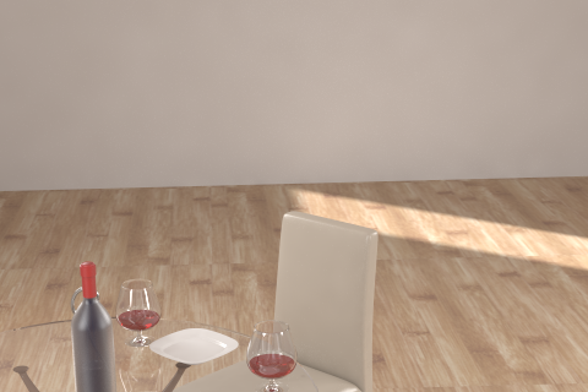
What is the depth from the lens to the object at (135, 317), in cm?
323.0
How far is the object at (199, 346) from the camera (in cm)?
317.4
